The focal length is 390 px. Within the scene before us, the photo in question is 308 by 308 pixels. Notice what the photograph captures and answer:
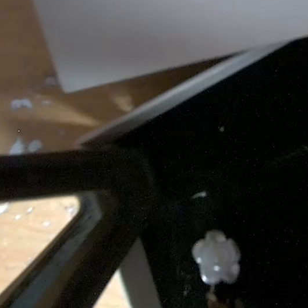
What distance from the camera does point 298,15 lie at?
71 mm

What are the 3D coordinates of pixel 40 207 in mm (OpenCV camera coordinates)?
(-42, 18, 162)

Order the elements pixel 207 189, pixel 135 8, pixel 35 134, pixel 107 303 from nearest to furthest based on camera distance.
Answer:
pixel 135 8, pixel 207 189, pixel 35 134, pixel 107 303

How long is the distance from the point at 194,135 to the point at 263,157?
1.9 cm

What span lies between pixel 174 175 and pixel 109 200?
0.064ft

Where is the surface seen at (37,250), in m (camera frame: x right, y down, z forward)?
(-0.045, 0.035, 0.171)

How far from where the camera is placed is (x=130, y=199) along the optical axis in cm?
10.2

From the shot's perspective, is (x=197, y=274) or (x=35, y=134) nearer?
(x=197, y=274)

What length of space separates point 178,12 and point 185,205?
51mm

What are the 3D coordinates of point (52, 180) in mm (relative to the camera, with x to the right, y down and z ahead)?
(-20, 5, 88)

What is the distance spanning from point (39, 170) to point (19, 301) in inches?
1.13

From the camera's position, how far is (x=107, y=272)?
9.5 centimetres

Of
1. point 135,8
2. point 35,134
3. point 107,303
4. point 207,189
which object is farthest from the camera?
point 107,303

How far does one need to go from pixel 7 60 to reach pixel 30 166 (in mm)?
70

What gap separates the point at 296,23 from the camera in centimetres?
7.2

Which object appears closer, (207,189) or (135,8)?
(135,8)

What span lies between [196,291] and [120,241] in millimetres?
31

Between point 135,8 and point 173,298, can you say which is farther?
point 173,298

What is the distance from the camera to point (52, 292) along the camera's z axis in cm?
9.0

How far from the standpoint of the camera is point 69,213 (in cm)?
15.9

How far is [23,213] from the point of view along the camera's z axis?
0.166m

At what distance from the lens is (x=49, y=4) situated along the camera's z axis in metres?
0.088

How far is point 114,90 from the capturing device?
5.17 inches
